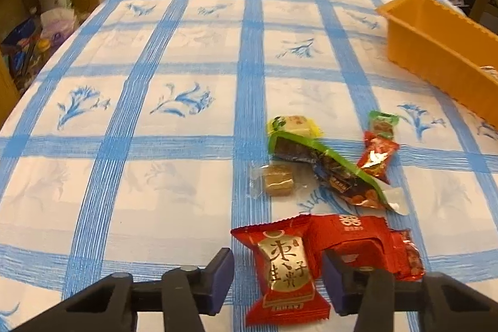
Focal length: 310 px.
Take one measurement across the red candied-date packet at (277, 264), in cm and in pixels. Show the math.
Real span ≈ 6.2 cm
Opposite edges: (269, 223), (289, 324)
Span in pixels = sqrt((289 - 269)^2 + (324 - 223)^2) = 103 px
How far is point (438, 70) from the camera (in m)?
0.33
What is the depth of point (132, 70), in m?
0.30
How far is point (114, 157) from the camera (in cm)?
23.2
